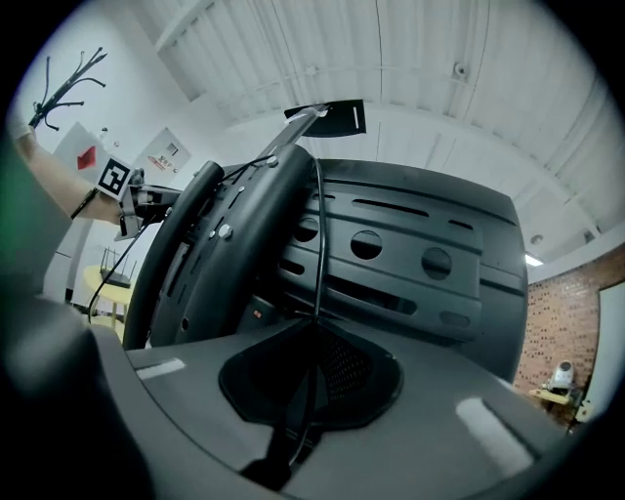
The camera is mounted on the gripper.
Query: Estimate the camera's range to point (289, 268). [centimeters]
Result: approximately 15.4 cm
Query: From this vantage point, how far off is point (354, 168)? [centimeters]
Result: approximately 32.2 cm
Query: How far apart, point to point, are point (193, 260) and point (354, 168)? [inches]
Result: approximately 14.8 in
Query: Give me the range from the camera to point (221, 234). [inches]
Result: approximately 4.5 in
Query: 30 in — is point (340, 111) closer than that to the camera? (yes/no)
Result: yes
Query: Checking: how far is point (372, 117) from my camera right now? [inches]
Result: approximately 42.2 in
